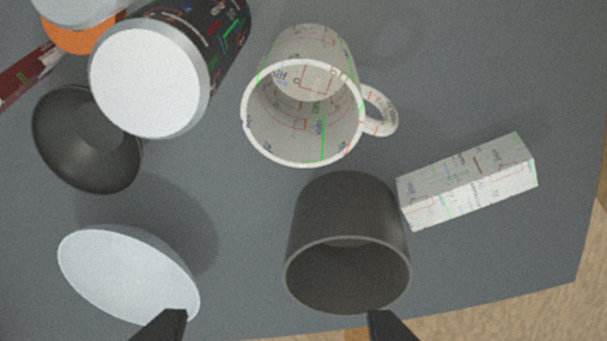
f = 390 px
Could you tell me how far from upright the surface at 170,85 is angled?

90°

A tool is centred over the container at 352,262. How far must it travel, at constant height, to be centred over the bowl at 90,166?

0.249 m

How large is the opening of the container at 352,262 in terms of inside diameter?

0.102 m

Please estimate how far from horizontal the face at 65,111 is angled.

34°

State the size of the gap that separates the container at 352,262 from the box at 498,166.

0.006 m

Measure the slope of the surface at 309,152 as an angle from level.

90°

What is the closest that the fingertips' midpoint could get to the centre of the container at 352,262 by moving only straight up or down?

0.143 m

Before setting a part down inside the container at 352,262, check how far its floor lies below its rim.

0.081 m

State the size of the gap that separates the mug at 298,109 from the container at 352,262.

0.063 m

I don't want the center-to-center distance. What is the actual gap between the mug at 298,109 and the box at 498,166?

0.082 m

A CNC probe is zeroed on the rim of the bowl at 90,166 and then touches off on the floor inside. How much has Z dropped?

0.030 m

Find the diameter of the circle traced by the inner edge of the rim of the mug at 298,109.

0.065 m

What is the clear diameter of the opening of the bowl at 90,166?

0.112 m

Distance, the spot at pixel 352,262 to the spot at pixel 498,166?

0.173 m

